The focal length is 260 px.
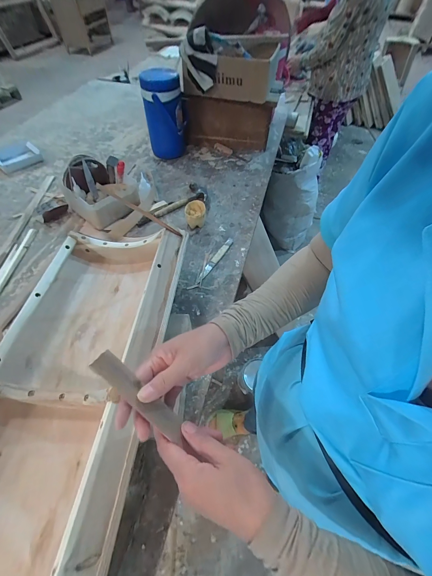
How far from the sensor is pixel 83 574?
0.267m

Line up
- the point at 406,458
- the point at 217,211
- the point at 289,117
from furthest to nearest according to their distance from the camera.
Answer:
the point at 289,117 → the point at 217,211 → the point at 406,458

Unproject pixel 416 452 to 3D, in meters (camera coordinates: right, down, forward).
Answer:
(0.130, 0.107, 0.172)

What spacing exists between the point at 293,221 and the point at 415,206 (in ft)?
5.284

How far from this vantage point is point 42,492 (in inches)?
14.97

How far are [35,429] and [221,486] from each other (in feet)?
1.205

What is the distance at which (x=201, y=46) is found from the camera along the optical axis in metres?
0.781

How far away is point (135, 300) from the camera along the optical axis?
557mm

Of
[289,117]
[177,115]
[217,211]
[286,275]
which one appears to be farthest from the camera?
[289,117]

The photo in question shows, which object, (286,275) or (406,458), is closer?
(406,458)

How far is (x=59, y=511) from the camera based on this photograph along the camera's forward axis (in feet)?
1.177

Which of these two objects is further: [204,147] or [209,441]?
[204,147]

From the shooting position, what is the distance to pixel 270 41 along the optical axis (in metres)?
0.881

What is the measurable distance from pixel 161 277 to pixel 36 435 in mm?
325

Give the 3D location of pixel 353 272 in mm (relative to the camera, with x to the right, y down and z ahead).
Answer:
(119, -13, 229)

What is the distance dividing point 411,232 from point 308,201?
1585 mm

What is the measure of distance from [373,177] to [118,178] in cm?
70.0

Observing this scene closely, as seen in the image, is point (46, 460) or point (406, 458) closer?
point (406, 458)

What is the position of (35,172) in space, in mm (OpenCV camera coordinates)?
(-619, -398, 910)

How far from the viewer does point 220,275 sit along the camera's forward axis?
646mm

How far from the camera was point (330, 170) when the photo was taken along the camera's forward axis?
248.9 centimetres

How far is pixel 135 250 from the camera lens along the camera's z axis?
24.71 inches

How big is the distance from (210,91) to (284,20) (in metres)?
0.424
